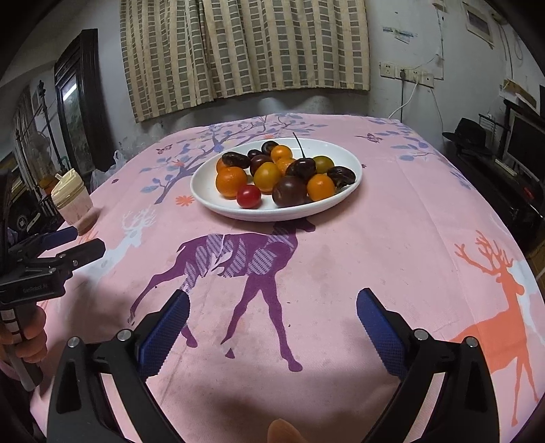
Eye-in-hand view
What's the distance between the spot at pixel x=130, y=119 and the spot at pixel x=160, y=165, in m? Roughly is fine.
1.18 m
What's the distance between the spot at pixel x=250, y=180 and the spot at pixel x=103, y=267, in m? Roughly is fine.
0.26 m
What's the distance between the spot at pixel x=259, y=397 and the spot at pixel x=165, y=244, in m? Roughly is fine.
0.21 m
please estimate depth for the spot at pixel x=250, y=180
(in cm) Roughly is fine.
32 cm
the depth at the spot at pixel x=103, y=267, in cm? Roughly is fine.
22 cm
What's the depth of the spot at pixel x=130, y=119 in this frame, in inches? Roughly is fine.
43 in
